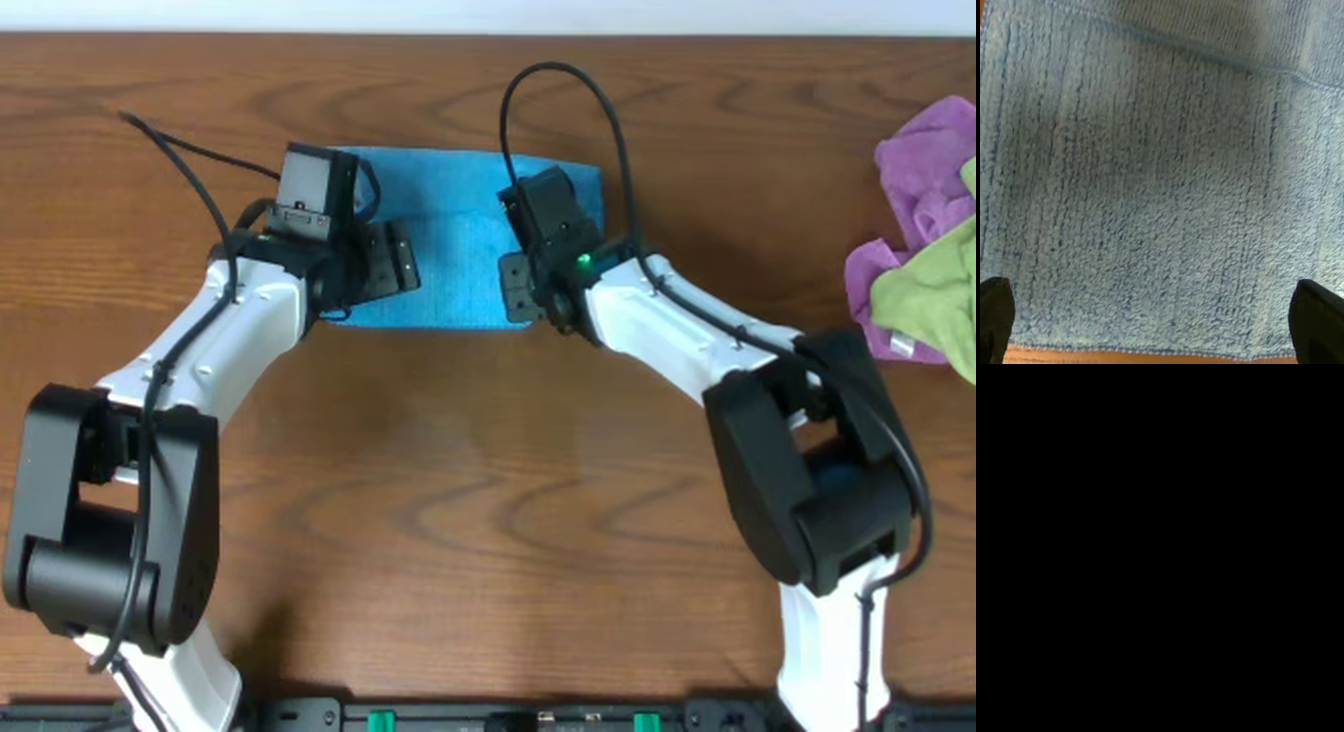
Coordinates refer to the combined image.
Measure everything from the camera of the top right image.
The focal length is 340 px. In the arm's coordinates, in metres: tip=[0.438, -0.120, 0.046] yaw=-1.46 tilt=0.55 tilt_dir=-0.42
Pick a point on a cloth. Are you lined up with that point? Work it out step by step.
Cloth: pixel (1157, 185)
Going straight down, the gripper lands at: (1109, 254)
Offset right in the image ≈ 0.020 m
Offset up in the image ≈ 0.030 m
Image right, in the arm's axes = (cos(yaw), sin(yaw)) = (cos(-1.46), sin(-1.46)) = (0.111, -0.994)
Image up, in the arm's axes = (-sin(yaw), cos(yaw)) = (0.994, 0.111)
Move = offset right × image right + offset up × image up = 0.020 × (0.111, -0.994) + 0.030 × (0.994, 0.111) = (0.032, -0.017) m
Goal = tip + move = (0.438, -0.120) + (0.032, -0.017) = (0.470, -0.137) m
Distance to move = √(0.032² + (-0.017)²) = 0.036 m
Lined up (within 0.02 m)? 0.036 ≥ 0.02, so no
